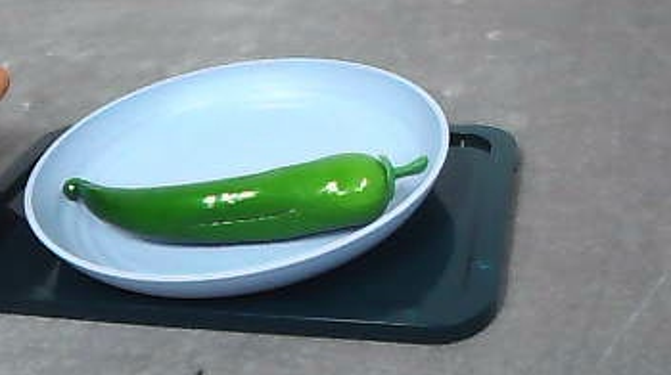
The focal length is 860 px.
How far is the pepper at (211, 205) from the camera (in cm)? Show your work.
True size ≈ 13.3 cm
Opposite edges: (99, 216), (393, 189)
Apparent size = sqrt((393 - 99)^2 + (216 - 189)^2) = 295 px
Distance from the camera = focal length * true size / apparent size = 860 * 13.3 / 295 = 38.8 cm
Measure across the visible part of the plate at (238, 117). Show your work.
True size ≈ 18.9 cm
Opposite edges: (27, 220), (448, 136)
Apparent size = sqrt((448 - 27)^2 + (220 - 136)^2) = 429 px
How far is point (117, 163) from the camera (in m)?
0.45
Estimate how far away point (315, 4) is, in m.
0.64
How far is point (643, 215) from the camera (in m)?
0.37
